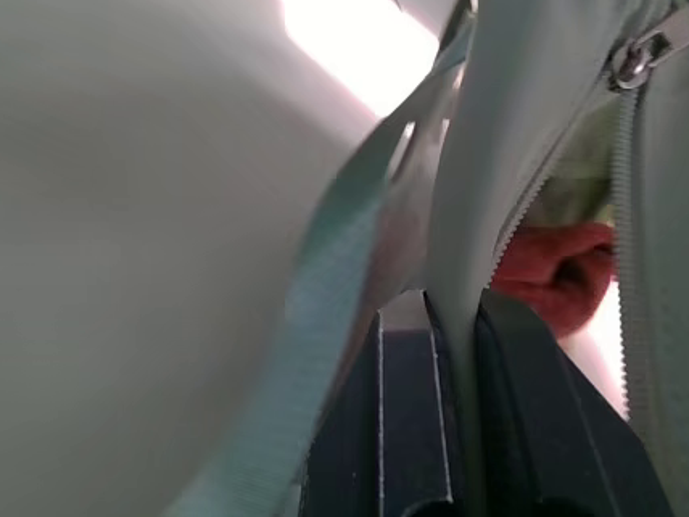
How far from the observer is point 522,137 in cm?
9.9

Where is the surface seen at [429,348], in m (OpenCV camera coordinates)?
(0.010, 0.010, 0.072)

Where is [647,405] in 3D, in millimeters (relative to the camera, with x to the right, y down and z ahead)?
(44, 21, 89)

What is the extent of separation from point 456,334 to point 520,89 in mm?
45

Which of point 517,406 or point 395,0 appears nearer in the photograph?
point 517,406

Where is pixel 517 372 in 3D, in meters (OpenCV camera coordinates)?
(0.019, 0.013, 0.068)

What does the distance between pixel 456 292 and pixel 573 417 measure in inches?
0.98

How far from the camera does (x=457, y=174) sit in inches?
3.71

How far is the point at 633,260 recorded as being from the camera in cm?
10.6

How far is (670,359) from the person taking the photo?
0.093 meters

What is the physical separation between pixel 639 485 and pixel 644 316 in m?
0.048

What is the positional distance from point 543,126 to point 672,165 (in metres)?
0.032

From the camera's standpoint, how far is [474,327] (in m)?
0.080

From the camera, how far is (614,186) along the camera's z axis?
0.117m

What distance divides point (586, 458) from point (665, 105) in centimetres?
9.0

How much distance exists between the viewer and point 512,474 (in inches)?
2.37

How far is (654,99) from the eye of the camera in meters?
0.123

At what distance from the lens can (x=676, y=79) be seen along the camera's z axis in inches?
4.93

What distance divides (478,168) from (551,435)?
0.045m
